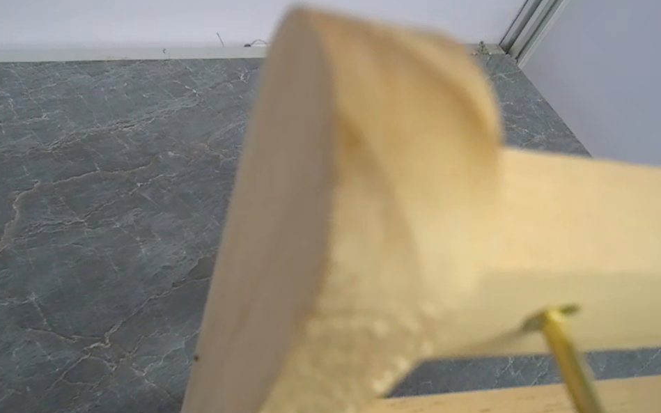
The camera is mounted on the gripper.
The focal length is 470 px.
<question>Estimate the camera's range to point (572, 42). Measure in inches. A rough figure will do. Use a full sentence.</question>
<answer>Point (572, 42) is at a depth of 27 in.</answer>
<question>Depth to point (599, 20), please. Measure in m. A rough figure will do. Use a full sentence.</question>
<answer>Measured from the camera, point (599, 20) is 0.65 m away.</answer>
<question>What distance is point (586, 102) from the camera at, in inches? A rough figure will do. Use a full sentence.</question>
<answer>The depth of point (586, 102) is 26 in.</answer>
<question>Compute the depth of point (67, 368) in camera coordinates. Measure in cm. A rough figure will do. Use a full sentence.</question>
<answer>The estimated depth of point (67, 368) from the camera is 27 cm.</answer>
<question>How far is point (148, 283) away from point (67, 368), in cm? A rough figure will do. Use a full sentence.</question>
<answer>A straight line from point (148, 283) to point (67, 368) would be 7 cm long.</answer>
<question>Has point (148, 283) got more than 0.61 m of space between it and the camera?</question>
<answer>no</answer>
